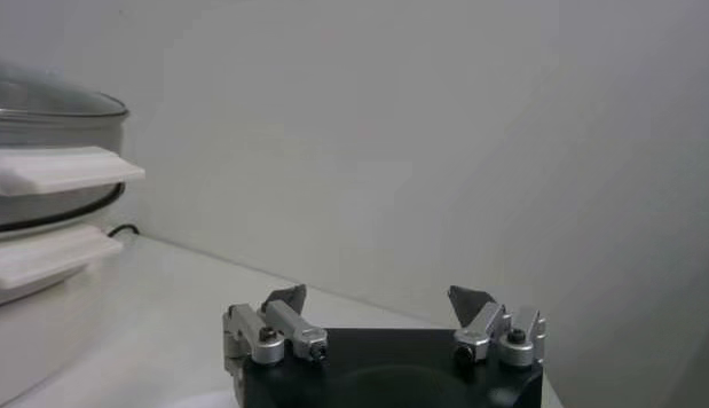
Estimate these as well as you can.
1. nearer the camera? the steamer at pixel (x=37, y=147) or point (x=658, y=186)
The steamer at pixel (x=37, y=147), I think.
